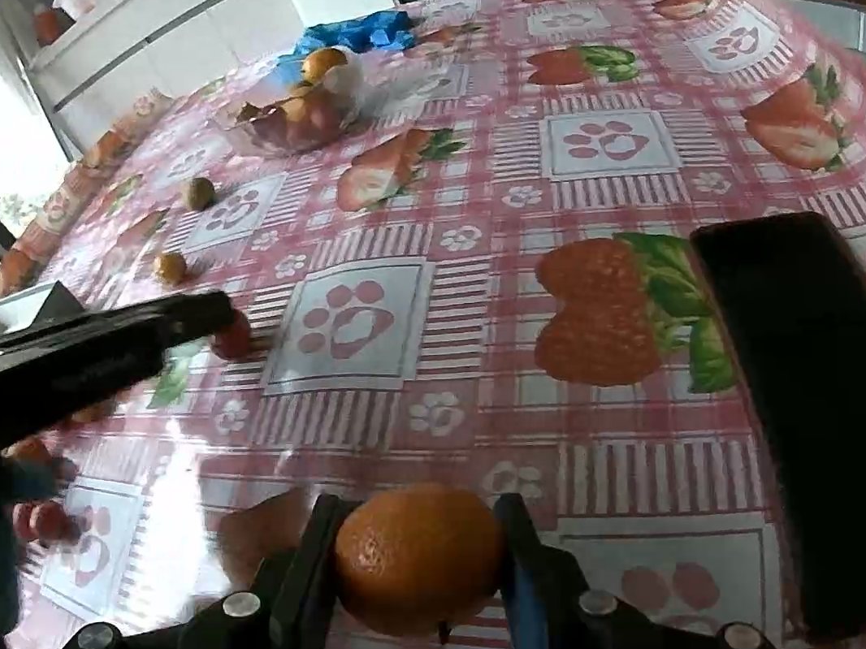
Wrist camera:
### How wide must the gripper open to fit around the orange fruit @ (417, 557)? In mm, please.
33

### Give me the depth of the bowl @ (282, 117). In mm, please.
312

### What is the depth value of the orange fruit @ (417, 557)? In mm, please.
88

